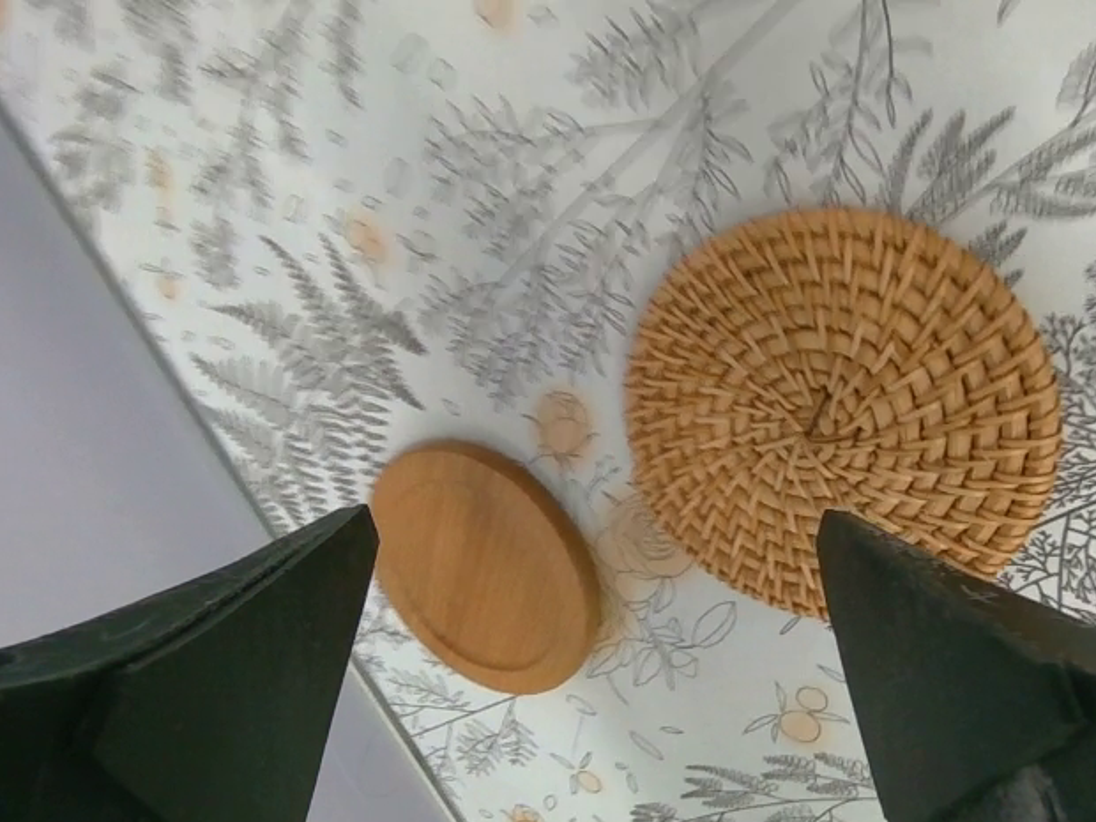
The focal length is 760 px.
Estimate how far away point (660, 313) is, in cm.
17.9
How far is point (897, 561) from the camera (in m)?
0.113
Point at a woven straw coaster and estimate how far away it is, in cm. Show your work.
Location: (842, 384)
Edges: (634, 456), (1047, 356)
Apparent size = sqrt((1047 - 634)^2 + (456 - 356)^2) = 425 px
Actual size ≈ 9.5 cm
Depth = focal length * actual size / apparent size = 760 * 9.5 / 425 = 17.0 cm
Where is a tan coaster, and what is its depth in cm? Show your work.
Location: (488, 584)
Edges: (392, 460), (573, 671)
Apparent size = sqrt((573 - 392)^2 + (671 - 460)^2) = 278 px
Actual size ≈ 8.8 cm
Depth = focal length * actual size / apparent size = 760 * 8.8 / 278 = 24.1 cm
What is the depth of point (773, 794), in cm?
22.4
